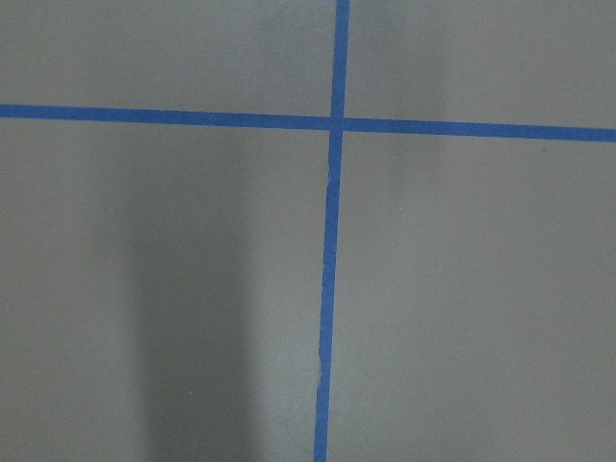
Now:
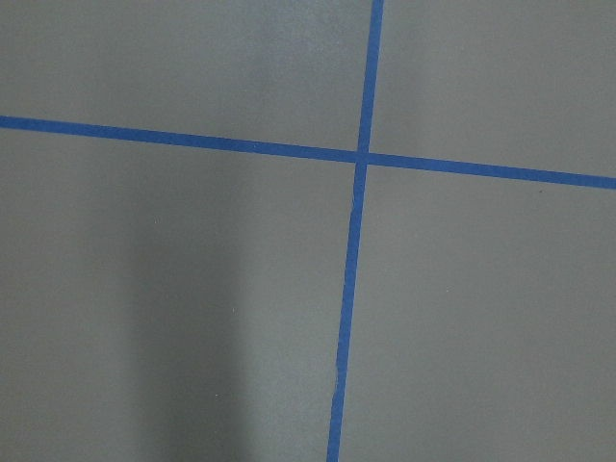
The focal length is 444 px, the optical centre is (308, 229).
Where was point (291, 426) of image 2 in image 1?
[273, 422]
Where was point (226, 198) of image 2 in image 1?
[187, 178]
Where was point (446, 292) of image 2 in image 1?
[438, 270]
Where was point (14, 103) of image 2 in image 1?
out of view
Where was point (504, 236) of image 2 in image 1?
[503, 204]
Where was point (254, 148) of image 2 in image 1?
[214, 120]
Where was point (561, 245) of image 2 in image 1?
[570, 212]
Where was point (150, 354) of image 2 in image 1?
[117, 351]
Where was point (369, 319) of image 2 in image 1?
[353, 303]
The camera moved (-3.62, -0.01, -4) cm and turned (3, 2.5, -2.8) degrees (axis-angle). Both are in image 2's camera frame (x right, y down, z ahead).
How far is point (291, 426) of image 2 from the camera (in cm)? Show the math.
In image 1: (273, 422)
Lens distortion: small
Without the rotation = (273, 422) rotated by (-3, -2.5, 2.8) degrees = (242, 449)
Shift in x = 242 − 291 = -49 px
Pixels from centre = 242 − 308 = -66 px
Depth = (focal length × move right − pixels from centre × move ahead) / shift = (444 × (-3.62) − (-66) × (-4)) / (-49) = (-1607.28 − 264) / (-49) = -1871.28 / (-49) = 38.2 cm
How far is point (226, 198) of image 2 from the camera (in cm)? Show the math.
In image 1: (187, 178)
Lens distortion: small
Without the rotation = (187, 178) rotated by (-3, -2.5, 2.8) degrees = (169, 195)
Shift in x = 169 − 226 = -57 px
Pixels from centre = 169 − 308 = -139 px
Depth = (focal length × move right − pixels from centre × move ahead) / shift = (444 × (-3.62) − (-139) × (-4)) / (-57) = (-1607.28 − 556) / (-57) = -2163.28 / (-57) = 38.0 cm
